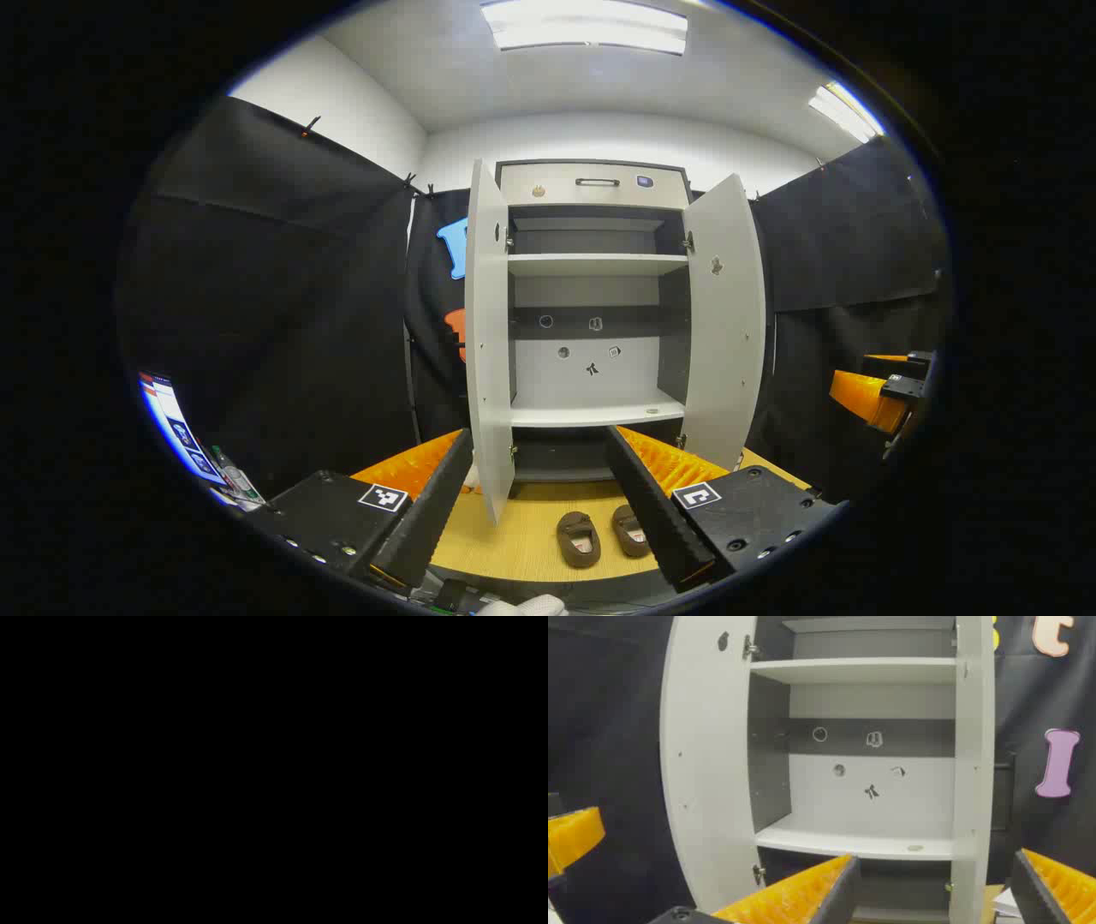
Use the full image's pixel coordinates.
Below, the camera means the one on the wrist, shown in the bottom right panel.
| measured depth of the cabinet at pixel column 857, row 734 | 925 mm. |
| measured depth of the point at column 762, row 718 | 795 mm. |
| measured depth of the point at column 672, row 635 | 445 mm. |
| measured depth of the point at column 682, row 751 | 513 mm. |
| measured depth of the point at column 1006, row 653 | 948 mm. |
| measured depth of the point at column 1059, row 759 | 915 mm. |
